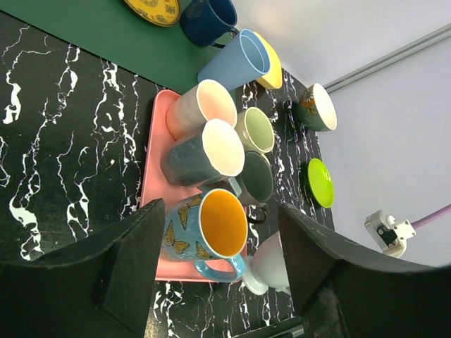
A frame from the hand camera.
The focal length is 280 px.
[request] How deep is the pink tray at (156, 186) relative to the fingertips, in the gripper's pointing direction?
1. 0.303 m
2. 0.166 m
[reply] 2.
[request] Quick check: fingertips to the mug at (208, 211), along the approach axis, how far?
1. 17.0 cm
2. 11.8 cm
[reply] 2.
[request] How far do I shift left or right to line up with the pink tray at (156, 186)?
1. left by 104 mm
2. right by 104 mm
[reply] 1.
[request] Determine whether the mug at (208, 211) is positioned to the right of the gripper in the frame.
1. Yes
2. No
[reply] 2.
